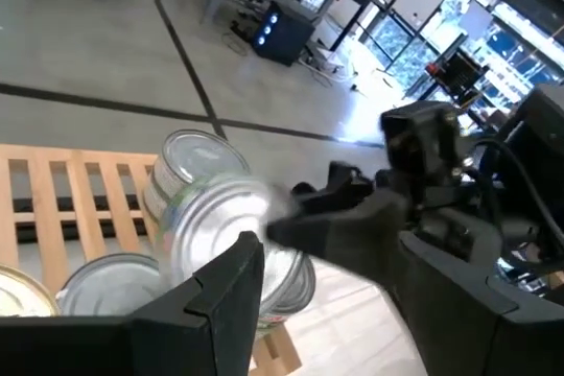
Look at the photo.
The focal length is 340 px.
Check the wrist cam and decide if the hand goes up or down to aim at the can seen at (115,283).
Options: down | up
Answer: down
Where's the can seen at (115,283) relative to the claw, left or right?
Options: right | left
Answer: left
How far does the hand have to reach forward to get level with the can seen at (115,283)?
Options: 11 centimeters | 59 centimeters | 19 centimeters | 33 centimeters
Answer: 11 centimeters
